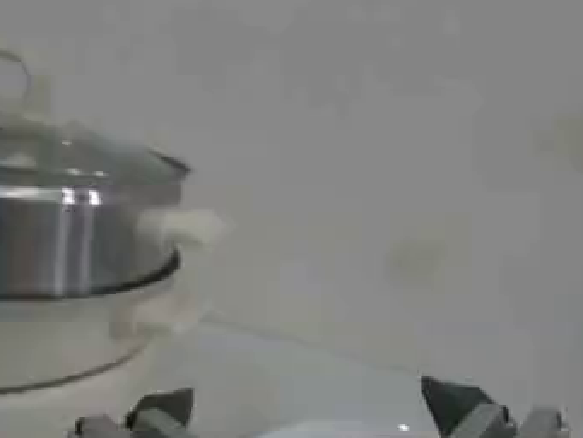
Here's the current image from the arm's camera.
From where the picture was taken, the point at [38, 295] is about 0.304 m away.
The vector from the point at [199, 36] to the point at [110, 368] has a length of 0.458 m.
The point at [199, 36] lies at roughly 0.693 m from the camera.
The distance from the camera to the point at [423, 177] is 0.666 m.
From where the picture was taken, the point at [276, 88] is about 0.681 m away.
Between the point at [296, 14] and the point at [110, 368], the one closer to the camera is the point at [110, 368].
The direct distance between the point at [423, 177] and the point at [296, 14] works out to 0.239 m.
